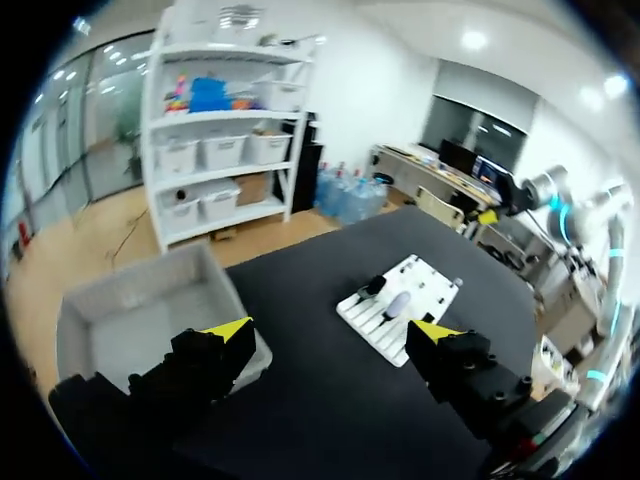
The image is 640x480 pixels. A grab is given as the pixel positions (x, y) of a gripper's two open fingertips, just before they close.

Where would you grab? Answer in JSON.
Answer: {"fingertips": [[385, 301], [404, 317]]}

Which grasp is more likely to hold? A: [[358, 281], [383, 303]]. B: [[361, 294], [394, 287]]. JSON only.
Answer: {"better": "A", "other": "slips"}

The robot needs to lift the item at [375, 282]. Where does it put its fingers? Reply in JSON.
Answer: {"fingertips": [[360, 286], [378, 302]]}

